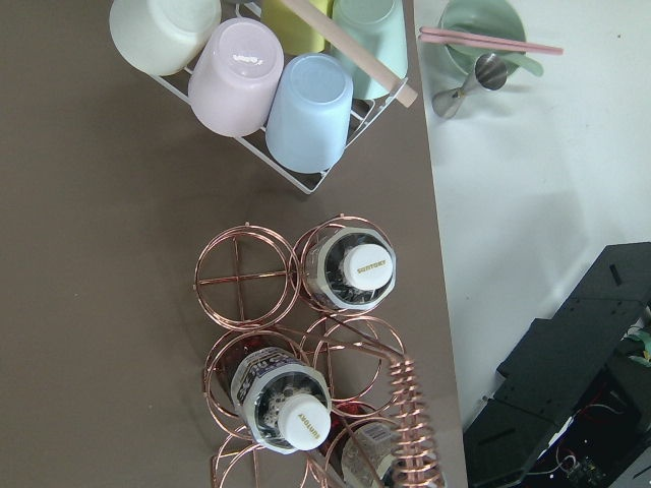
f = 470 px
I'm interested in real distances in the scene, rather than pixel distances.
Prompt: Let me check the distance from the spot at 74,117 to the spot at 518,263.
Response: 60.4 cm

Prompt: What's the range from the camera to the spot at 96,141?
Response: 47.5 cm

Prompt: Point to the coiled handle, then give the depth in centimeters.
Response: 412,427, 24.5 cm

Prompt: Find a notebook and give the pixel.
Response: I can't answer that: there isn't a notebook in the photo.

